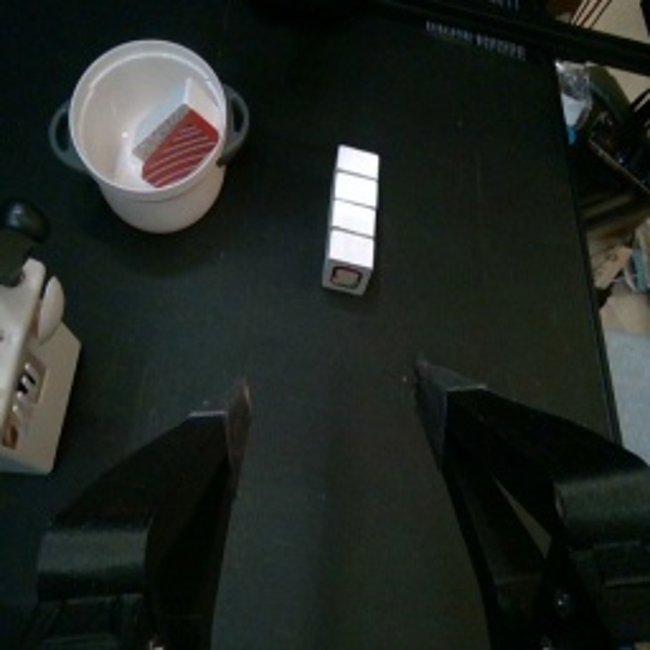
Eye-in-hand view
Camera-to-pixel <186, 338> range? No need to be exact. -> 0.31 m
Where in the image do you see a pot, and how far from the camera (in m)? -> <112, 125>, 0.32 m
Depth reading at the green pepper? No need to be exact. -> not in this picture
